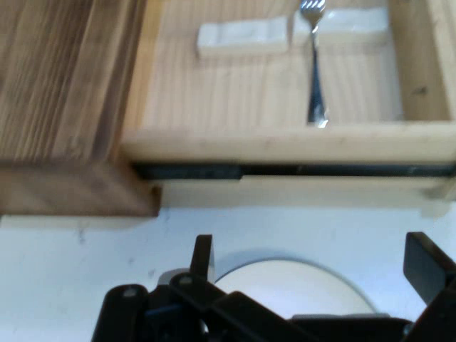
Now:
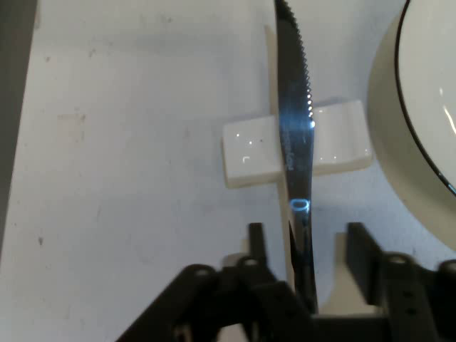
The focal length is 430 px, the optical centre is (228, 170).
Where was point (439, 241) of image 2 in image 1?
out of view
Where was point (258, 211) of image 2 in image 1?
out of view
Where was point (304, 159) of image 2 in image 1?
out of view
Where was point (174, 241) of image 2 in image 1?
out of view
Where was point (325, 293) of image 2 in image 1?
out of view
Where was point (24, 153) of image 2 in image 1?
out of view
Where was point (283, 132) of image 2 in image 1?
out of view
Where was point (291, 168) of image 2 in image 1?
out of view
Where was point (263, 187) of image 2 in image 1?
out of view
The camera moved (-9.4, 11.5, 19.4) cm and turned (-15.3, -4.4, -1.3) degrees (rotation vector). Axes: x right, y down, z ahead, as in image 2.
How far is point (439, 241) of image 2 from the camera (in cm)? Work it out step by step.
Same point in image 1: out of view, so can't triangulate
Estimated depth ≈ 20.9 cm
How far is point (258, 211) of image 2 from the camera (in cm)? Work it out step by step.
Same point in image 1: out of view, so can't triangulate
Estimated depth ≈ 23.2 cm
